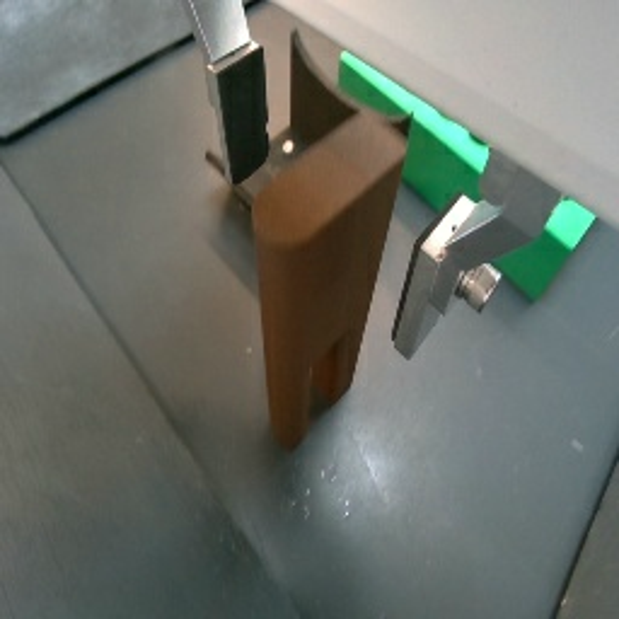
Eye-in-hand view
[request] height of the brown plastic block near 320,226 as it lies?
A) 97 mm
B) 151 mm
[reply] B
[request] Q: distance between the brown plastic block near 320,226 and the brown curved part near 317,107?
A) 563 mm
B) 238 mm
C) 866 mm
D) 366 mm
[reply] B
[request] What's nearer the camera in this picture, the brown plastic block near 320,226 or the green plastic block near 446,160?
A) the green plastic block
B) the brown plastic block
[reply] B
